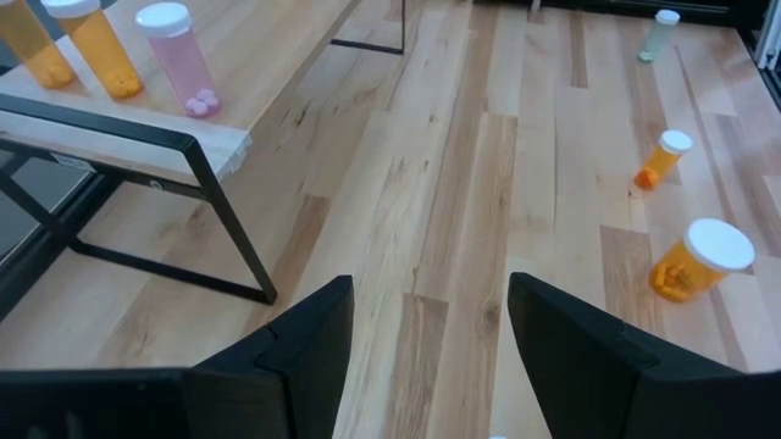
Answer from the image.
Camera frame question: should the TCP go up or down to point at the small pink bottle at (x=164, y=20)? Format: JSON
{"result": "up"}
